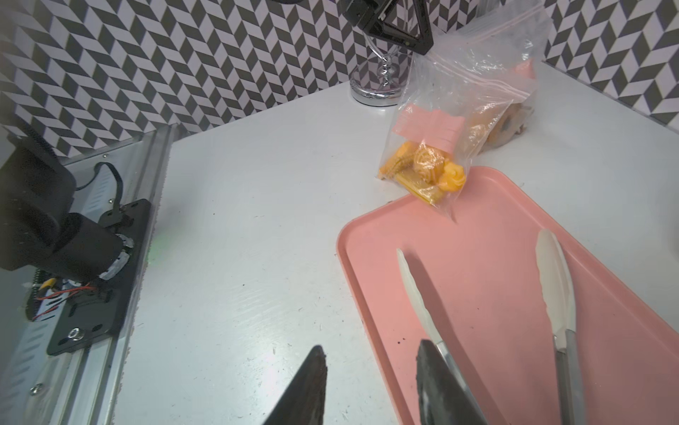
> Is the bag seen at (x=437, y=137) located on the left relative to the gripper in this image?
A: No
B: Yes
A: No
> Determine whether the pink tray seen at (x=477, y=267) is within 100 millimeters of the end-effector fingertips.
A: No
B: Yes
A: No
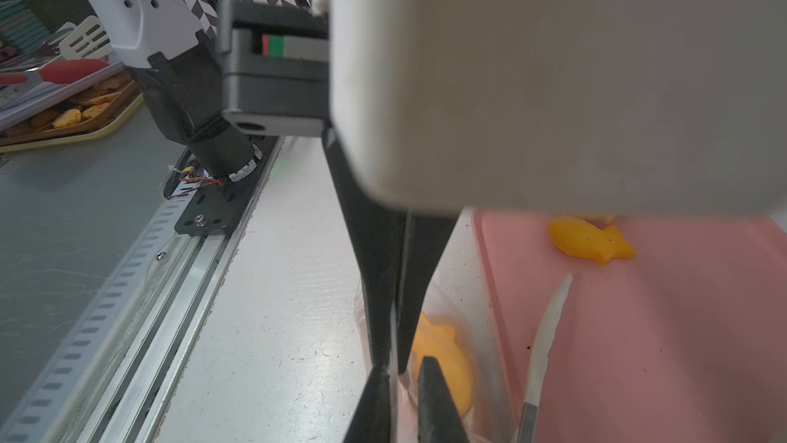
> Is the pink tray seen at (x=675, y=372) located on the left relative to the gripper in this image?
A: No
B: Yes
A: No
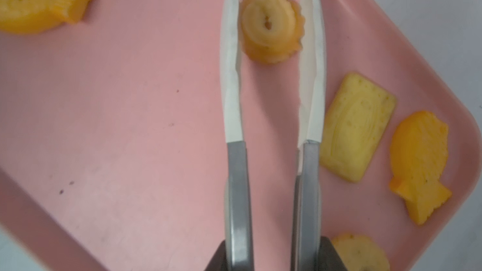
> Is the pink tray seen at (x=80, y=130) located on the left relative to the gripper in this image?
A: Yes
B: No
A: Yes
